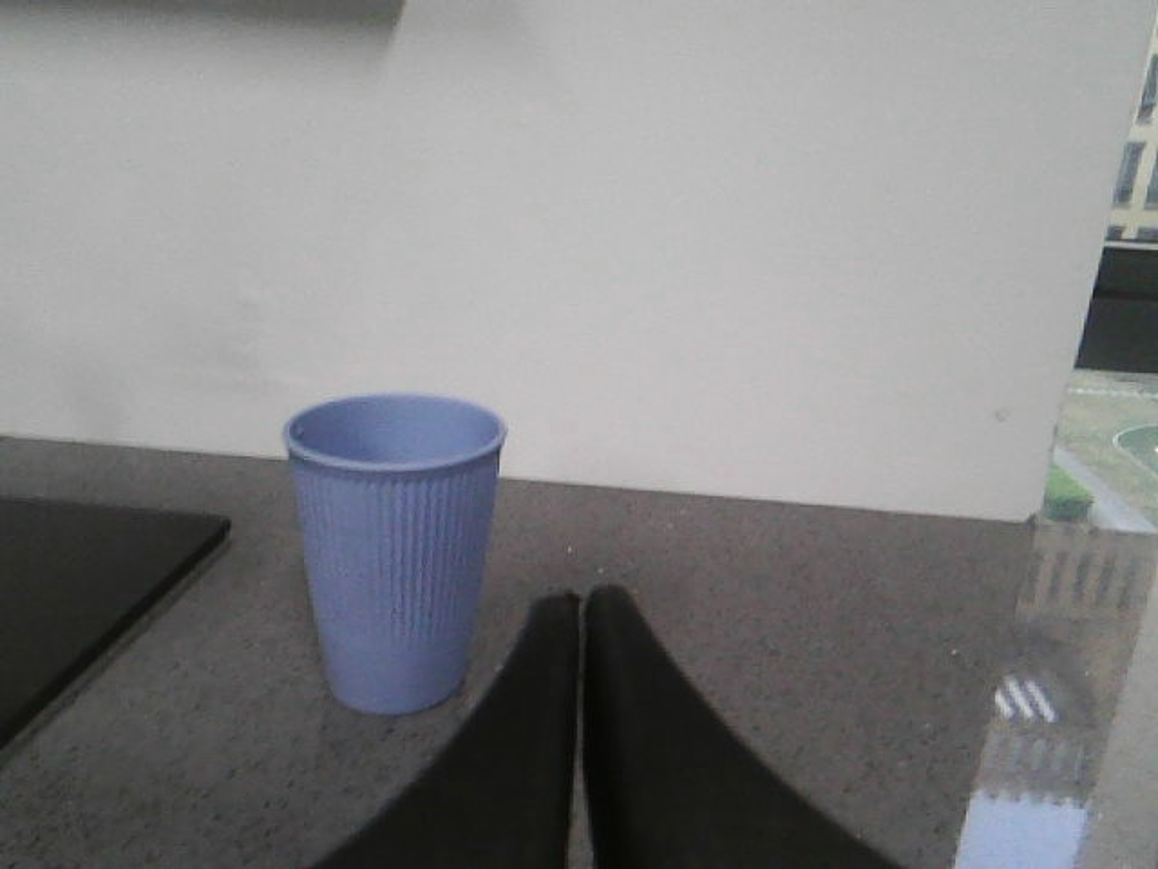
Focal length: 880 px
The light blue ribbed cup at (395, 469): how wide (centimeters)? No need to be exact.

about 7 centimeters

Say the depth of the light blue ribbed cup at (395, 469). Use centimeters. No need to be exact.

about 30 centimeters

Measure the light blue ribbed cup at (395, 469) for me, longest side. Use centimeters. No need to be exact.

about 13 centimeters

